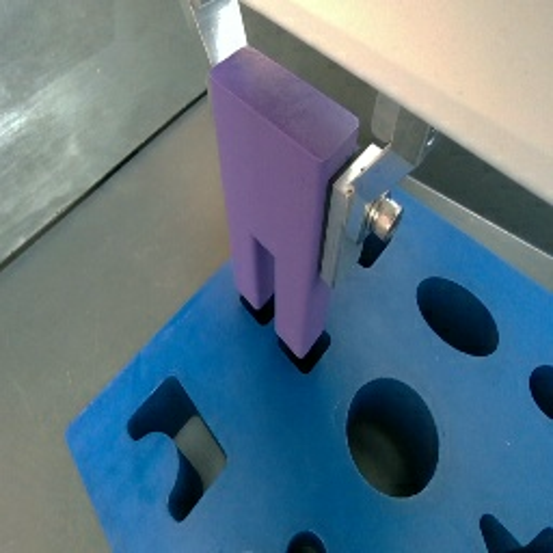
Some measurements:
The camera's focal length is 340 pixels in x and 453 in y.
Euclidean distance the spot at pixel (124, 307) to the spot at pixel (286, 117) (millimetres) ... 214
depth reading for the spot at pixel (286, 117) (millimetres) ... 106
less depth (the spot at pixel (271, 286) vs the spot at pixel (124, 307)) ... spot at pixel (271, 286)
distance camera to the spot at pixel (247, 381) (millimetres) ... 181
the spot at pixel (61, 359) to the spot at pixel (184, 510) straight line (millimetres) ... 146
the spot at pixel (247, 381) to the spot at pixel (271, 286) straight line (millimetres) ... 41
